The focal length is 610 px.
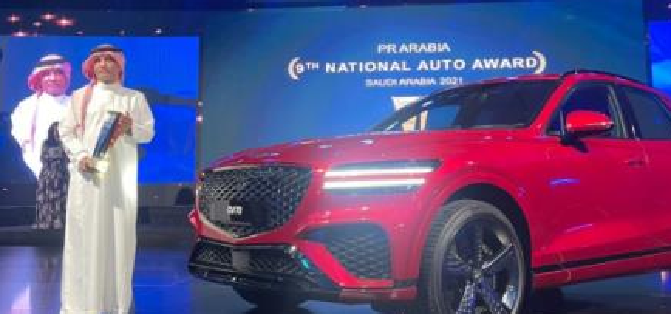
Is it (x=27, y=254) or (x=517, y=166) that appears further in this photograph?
(x=27, y=254)

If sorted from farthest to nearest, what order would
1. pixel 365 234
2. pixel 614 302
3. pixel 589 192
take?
pixel 614 302 > pixel 589 192 > pixel 365 234

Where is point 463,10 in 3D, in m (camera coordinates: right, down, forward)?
(2.03, -2.34, 9.77)

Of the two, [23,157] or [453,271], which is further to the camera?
[23,157]

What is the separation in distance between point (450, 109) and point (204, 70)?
21.9 feet

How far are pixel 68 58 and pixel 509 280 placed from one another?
9.40m

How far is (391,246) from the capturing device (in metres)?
2.68

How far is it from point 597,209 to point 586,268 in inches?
13.2

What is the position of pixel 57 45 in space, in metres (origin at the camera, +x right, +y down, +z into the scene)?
(-4.76, -1.91, 10.38)

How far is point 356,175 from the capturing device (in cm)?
283

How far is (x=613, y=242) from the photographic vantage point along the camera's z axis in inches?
138

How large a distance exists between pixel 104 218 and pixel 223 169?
2.44 ft

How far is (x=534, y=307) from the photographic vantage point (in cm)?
416

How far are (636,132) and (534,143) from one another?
1.06 metres

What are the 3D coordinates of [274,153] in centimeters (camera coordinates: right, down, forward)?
(-32, -2, 316)

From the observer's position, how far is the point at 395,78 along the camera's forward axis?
32.2 ft

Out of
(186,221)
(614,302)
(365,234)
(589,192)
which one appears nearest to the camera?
(365,234)

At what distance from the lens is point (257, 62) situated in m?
9.99

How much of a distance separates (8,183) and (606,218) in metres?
9.72

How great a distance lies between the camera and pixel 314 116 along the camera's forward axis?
32.3ft

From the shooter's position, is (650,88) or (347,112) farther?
(347,112)

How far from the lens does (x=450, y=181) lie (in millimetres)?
2861

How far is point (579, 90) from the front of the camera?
3.80m
